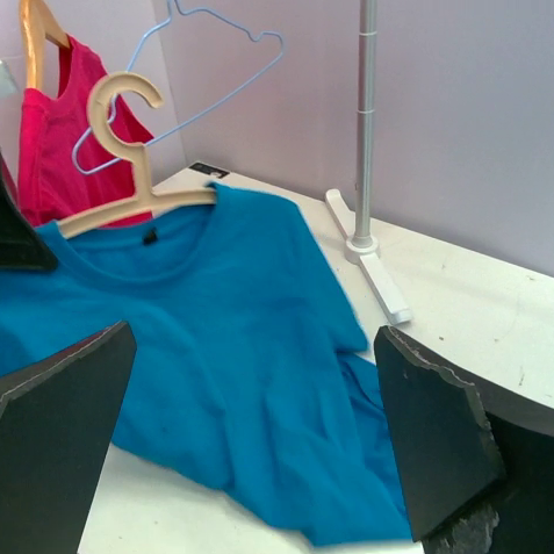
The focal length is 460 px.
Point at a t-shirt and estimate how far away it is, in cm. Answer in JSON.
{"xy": [54, 191], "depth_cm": 50.5}
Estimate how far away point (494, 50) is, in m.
0.603
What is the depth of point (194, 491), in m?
0.502
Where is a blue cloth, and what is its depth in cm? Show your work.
Location: (252, 397)
Edges: (150, 460), (262, 194)
Span in the image = √((262 - 150)² + (460 - 194)²) = 289 px
Actual span ≈ 31.2 cm
Depth = focal length · actual span / span in the image = 460 · 31.2 / 289 = 49.7 cm
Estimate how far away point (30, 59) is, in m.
0.508
